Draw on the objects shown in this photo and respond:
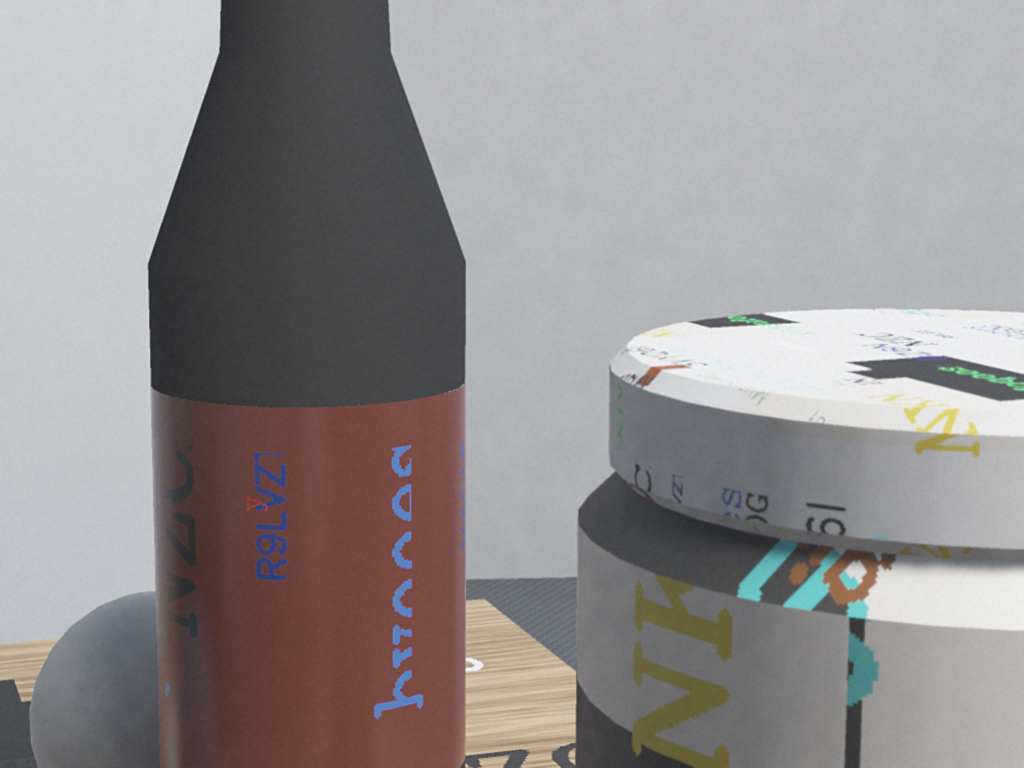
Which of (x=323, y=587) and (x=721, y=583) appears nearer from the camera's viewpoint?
(x=721, y=583)

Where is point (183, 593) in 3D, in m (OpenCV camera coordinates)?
(-0.061, 0.039, 0.363)

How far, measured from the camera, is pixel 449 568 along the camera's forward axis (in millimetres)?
371

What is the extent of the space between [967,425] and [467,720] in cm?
35.9

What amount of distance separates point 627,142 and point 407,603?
2672mm

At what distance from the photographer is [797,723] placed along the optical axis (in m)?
0.195

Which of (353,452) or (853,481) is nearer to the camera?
(853,481)

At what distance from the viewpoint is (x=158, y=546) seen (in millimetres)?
370

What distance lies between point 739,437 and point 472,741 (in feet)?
1.085

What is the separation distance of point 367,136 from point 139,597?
5.50 inches

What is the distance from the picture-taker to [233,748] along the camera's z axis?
0.361m

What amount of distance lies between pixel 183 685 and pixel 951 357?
19.1cm

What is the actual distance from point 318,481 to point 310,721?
0.045m

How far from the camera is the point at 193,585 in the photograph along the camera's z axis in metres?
0.360

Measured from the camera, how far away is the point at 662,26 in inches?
116.97

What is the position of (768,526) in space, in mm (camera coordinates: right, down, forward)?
(26, 14, 198)

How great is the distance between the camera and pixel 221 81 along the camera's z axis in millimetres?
357

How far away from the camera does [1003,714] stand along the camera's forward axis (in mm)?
188

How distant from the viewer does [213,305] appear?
0.348 m

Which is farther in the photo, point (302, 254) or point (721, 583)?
point (302, 254)

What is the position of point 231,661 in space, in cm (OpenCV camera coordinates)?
(-5.1, 5.1, 35.8)
